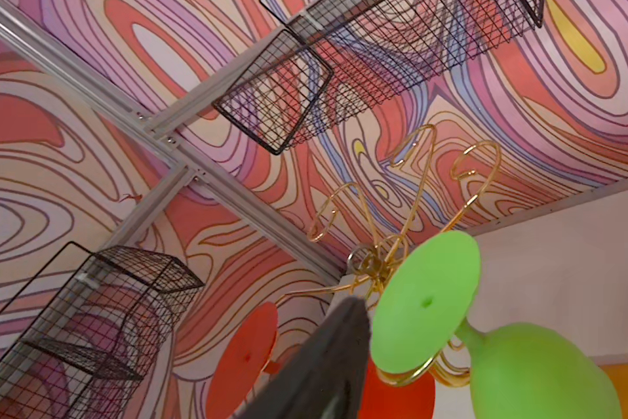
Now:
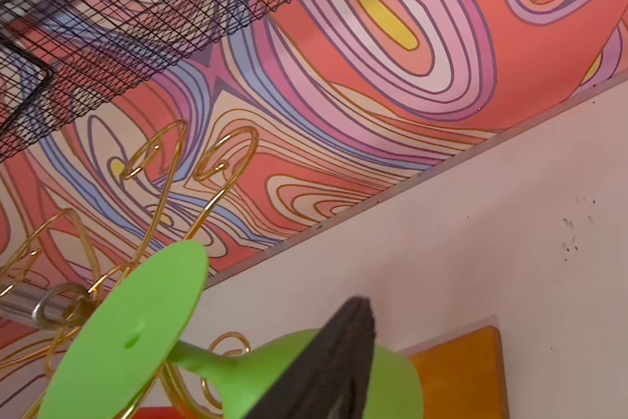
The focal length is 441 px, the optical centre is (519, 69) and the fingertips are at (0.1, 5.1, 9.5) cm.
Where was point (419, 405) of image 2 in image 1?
[617, 418]
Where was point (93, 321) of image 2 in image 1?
[395, 279]
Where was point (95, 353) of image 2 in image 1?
[400, 305]
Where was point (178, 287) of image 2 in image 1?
[460, 267]
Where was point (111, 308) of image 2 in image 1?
[407, 272]
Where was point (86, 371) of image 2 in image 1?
[397, 318]
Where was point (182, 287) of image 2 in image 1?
[463, 268]
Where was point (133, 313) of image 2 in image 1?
[426, 280]
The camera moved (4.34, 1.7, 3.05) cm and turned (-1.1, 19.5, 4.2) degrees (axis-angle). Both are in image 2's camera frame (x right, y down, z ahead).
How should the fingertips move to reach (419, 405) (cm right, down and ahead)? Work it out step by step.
In image 1: (617, 418)
Lens distortion: small
Corrected for the turn = (617, 418) rotated by (1.1, -19.5, -4.2) degrees = (489, 393)
Shift in x = 489 - 419 = 70 px
Pixels from centre = 489 - 519 = -30 px
Depth = (focal length × move right - pixels from centre × move ahead) / shift = (441 × 4.34 - (-30) × 3.05) / 70 = (1913.94 - (-91.5)) / 70 = 2005.44 / 70 = 28.6 cm
Right of the camera ≈ -6.5 cm
Down from the camera ≈ 20.4 cm
Offset = (right, down, depth) - fingertips = (-6.5, 20.4, 28.6) - (0.1, 5.1, 9.5) = (-6.6, 15.3, 19.1) cm
If I closed now, would that point be between the fingertips? no
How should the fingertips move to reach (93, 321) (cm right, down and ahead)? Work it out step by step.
In image 1: (395, 279)
Lens distortion: small
Corrected for the turn = (395, 279) rotated by (1.1, -19.5, -4.2) degrees = (230, 319)
Shift in x = 230 - 93 = 137 px
Pixels from centre = 230 - 519 = -289 px
Depth = (focal length × move right - pixels from centre × move ahead) / shift = (441 × 4.34 - (-289) × 3.05) / 137 = (1913.94 - (-881.45)) / 137 = 2795.39 / 137 = 20.4 cm
Right of the camera ≈ -19.8 cm
Down from the camera ≈ 10.9 cm
Offset = (right, down, depth) - fingertips = (-19.8, 10.9, 20.4) - (0.1, 5.1, 9.5) = (-19.9, 5.8, 10.9) cm
If I closed now, would that point be between the fingertips? no
